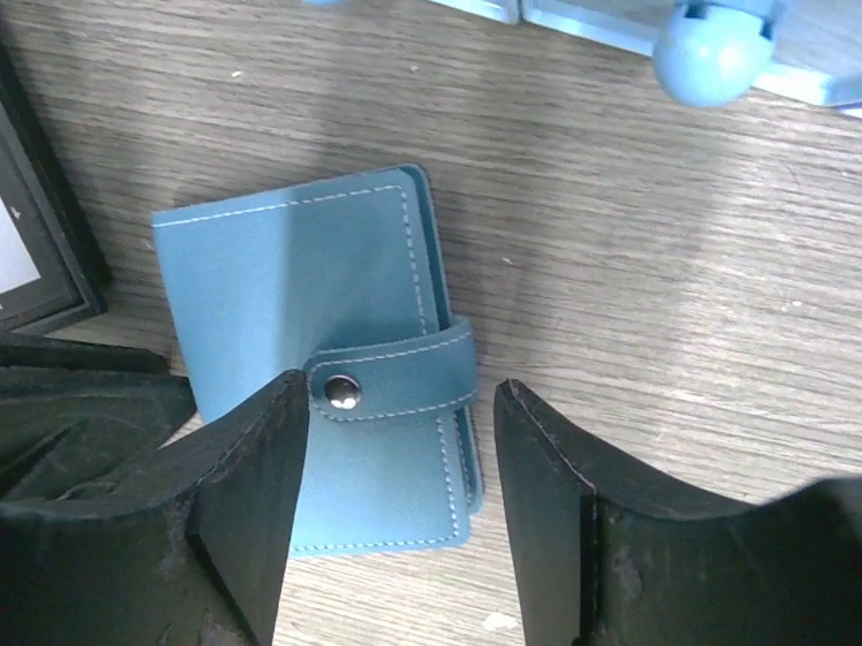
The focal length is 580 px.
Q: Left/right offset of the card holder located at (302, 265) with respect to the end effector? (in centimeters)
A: 2.4 centimeters to the left
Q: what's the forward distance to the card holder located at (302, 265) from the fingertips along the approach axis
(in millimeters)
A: about 21 millimeters
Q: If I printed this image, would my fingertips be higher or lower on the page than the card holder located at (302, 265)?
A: lower
